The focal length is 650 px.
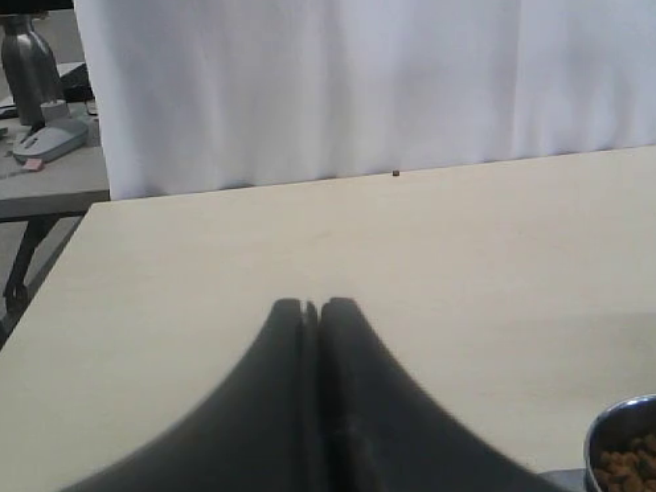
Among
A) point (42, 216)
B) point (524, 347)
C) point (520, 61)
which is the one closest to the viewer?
point (524, 347)

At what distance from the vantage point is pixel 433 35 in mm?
615

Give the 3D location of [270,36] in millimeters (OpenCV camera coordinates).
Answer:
(-54, -198, 605)

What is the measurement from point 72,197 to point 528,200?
52.3 centimetres

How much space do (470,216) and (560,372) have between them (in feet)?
0.689

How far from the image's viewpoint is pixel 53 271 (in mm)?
578

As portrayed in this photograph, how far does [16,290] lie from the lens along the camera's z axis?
1.145 meters

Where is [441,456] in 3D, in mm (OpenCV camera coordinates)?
(12, 22, 71)

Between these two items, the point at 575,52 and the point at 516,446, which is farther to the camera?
the point at 575,52

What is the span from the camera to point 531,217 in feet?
1.911

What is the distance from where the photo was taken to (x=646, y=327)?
443 mm

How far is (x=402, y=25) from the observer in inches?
23.94

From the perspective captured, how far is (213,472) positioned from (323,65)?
23.37 inches

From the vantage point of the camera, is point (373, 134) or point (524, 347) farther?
point (373, 134)

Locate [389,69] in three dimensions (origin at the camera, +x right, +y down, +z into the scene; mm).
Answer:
(60, -173, 630)

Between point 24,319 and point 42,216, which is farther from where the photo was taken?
point 42,216

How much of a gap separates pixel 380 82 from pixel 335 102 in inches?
1.91

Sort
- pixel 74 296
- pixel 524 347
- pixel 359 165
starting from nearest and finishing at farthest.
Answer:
pixel 524 347
pixel 74 296
pixel 359 165

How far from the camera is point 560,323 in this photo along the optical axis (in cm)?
45.4

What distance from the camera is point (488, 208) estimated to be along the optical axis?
1.981 ft

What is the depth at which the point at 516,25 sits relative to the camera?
24.24 inches

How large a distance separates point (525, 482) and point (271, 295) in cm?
45.2

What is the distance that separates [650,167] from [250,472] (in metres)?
0.675
